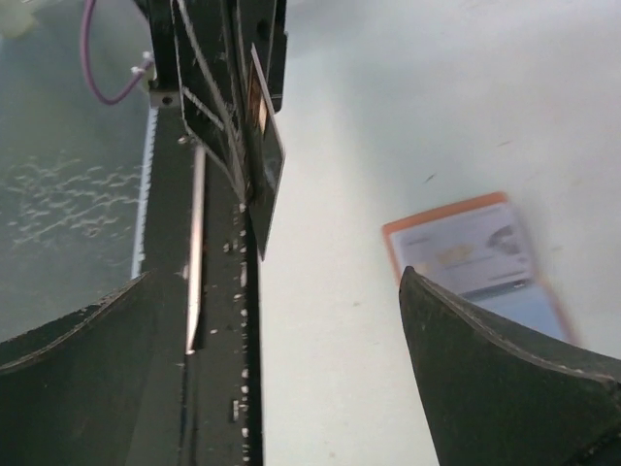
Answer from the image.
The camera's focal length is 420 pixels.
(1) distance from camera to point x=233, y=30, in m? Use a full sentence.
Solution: The depth of point x=233, y=30 is 0.193m.
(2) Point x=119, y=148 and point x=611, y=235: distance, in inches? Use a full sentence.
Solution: The Euclidean distance from point x=119, y=148 to point x=611, y=235 measures 20.4in.
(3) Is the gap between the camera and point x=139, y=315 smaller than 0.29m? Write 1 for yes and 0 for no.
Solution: 1
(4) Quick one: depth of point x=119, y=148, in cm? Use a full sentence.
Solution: The camera is separated from point x=119, y=148 by 51.5cm.
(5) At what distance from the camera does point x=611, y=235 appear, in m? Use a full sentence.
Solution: Point x=611, y=235 is at a depth of 0.332m.
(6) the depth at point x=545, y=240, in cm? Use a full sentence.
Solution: Relative to the camera, point x=545, y=240 sits at a depth of 34.3cm.
